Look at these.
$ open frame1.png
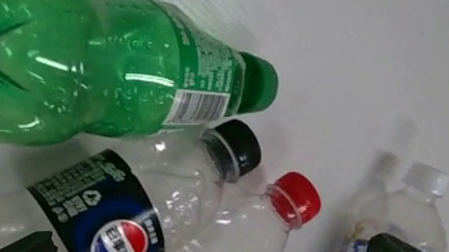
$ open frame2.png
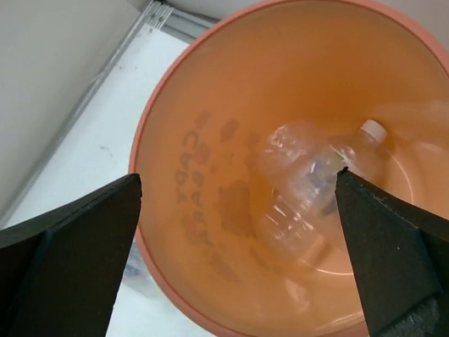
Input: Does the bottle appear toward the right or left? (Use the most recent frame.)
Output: right
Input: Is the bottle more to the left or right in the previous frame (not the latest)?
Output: left
